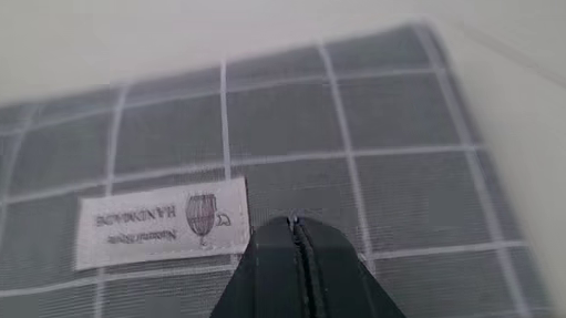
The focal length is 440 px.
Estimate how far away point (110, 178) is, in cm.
15.3
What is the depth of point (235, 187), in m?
0.143
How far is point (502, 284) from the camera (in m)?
0.120
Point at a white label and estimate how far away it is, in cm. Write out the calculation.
Pixel: (191, 219)
Opposite edges: (77, 232), (247, 215)
Apparent span = √((247 − 77)² + (232 − 215)²) = 171 px
Physical span ≈ 5.6 cm
Depth = focal length × physical span ÷ apparent span = 440 × 5.6 ÷ 171 = 14.4 cm
